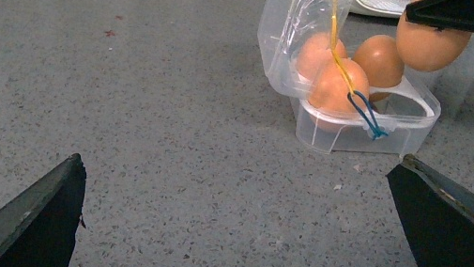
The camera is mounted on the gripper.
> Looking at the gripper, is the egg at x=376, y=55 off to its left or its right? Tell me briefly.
Measured against the claw, the egg at x=376, y=55 lies right.
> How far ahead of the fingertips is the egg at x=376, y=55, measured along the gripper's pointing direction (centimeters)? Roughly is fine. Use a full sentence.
Measured along the approach axis, the fingertips are short of the egg at x=376, y=55 by 18 centimetres.
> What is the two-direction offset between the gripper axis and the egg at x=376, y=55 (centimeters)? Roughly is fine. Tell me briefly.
Shift 12 centimetres to the right and 5 centimetres down.
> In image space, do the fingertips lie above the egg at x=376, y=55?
No.
